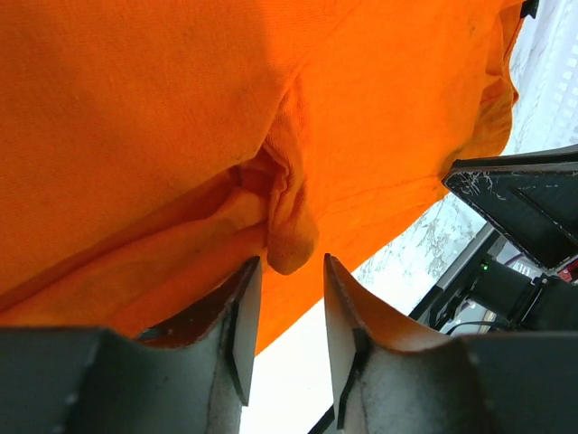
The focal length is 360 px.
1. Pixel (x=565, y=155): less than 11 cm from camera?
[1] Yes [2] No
2
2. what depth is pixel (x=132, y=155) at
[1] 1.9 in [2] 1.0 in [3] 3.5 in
3
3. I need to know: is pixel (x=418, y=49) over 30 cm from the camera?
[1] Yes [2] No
2
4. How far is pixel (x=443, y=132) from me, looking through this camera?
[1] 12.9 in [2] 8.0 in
2
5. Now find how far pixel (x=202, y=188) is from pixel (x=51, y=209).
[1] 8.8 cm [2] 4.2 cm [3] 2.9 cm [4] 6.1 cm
2
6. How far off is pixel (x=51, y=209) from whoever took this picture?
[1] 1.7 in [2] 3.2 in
2
